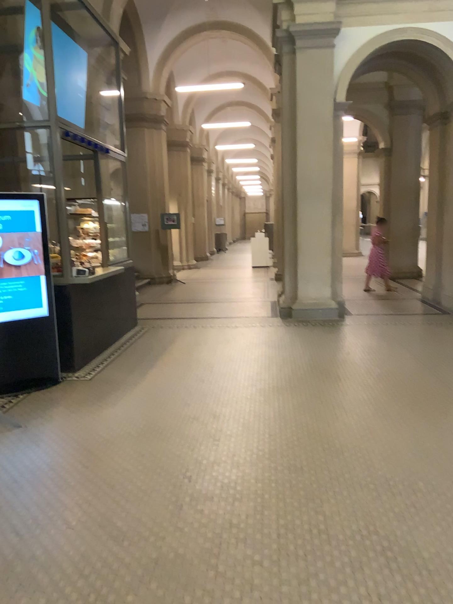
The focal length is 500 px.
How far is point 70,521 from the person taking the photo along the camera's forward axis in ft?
8.44

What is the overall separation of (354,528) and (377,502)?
11.3 inches

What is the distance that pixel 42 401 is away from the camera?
173 inches

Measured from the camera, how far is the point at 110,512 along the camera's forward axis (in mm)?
2643

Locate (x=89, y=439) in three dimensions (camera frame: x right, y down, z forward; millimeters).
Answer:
(-975, 981, 3562)

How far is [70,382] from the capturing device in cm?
490

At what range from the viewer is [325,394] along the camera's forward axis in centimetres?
432

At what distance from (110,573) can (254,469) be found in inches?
43.7

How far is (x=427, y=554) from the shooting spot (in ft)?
7.35

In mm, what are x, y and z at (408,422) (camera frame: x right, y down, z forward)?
(1322, 893, 3682)

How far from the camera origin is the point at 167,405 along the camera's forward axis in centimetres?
418

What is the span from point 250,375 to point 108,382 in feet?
4.49

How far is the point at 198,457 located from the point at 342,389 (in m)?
1.70

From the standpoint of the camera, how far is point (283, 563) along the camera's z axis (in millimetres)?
2201

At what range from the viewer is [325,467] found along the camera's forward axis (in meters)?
3.05

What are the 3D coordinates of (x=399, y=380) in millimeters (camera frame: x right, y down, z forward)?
(1564, 727, 4594)

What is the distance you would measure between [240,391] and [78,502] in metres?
1.98
